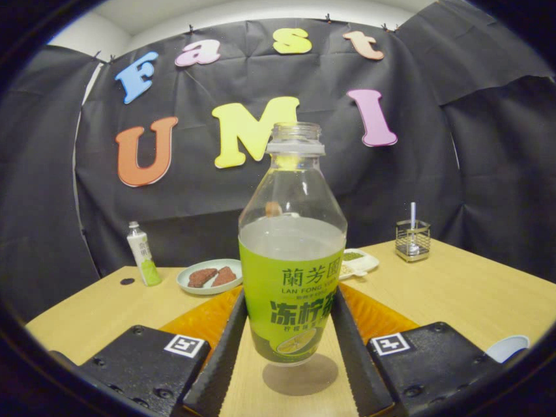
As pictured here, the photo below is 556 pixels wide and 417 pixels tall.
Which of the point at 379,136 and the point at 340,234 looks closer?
the point at 340,234

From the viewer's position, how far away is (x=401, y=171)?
69.0 cm

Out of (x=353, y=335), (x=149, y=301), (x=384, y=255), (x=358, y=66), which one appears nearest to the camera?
(x=353, y=335)

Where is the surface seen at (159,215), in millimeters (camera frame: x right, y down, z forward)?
(-432, 33, 678)

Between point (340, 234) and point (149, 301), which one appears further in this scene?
point (149, 301)

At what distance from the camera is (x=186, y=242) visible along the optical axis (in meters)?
0.686

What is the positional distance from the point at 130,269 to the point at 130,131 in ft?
2.093

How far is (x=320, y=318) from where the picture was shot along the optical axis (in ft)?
0.398

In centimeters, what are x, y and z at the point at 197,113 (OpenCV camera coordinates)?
(-31.3, -41.7, 69.0)

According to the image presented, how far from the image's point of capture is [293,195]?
10.9 cm

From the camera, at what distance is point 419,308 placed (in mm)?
266

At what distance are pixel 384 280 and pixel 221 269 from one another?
0.435 meters

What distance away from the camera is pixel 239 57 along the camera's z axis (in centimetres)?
67.5

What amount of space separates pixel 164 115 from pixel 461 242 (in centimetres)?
147.9

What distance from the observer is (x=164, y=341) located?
0.210 feet

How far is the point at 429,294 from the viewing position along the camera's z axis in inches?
11.63

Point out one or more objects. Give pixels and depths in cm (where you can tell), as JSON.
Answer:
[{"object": "clear holder", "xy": [412, 239]}, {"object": "small white-and-green tube", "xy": [143, 254], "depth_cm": 47.0}, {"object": "table", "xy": [467, 291]}, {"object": "cup", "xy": [506, 346]}, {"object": "plate", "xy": [208, 276], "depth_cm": 52.1}, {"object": "bottle", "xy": [291, 272], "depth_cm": 10.3}]

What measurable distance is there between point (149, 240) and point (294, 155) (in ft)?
2.533
